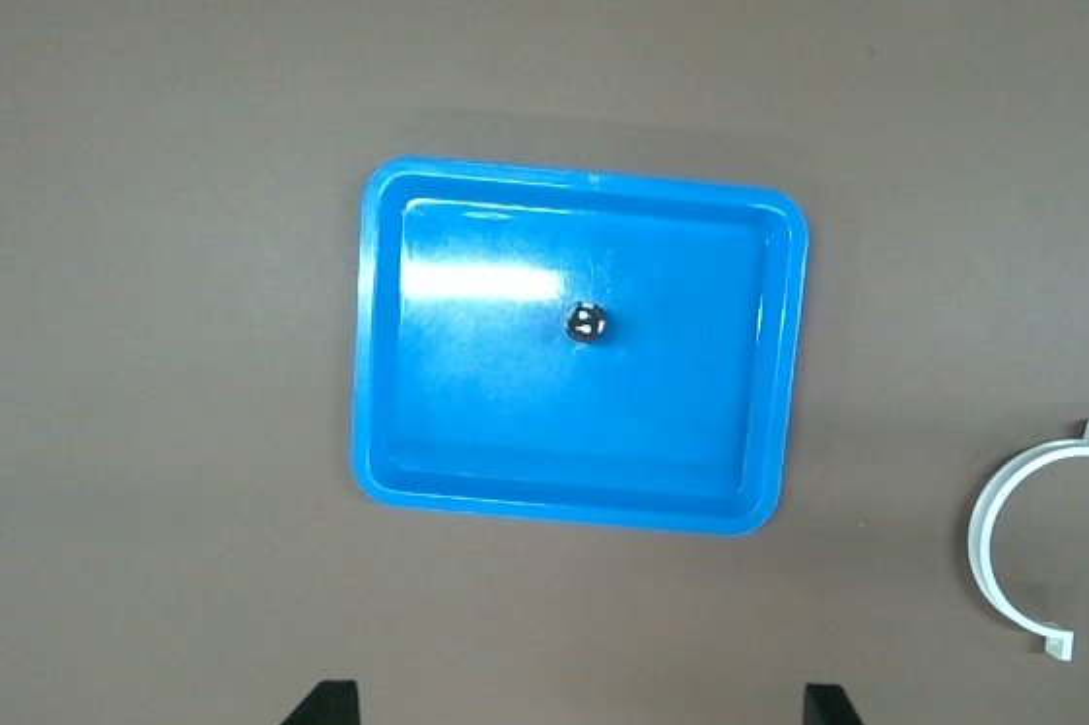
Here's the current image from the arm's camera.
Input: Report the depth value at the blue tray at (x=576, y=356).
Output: The z-distance from the camera to the blue tray at (x=576, y=356) is 23.6 inches.
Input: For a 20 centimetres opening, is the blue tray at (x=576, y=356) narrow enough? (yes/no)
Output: No
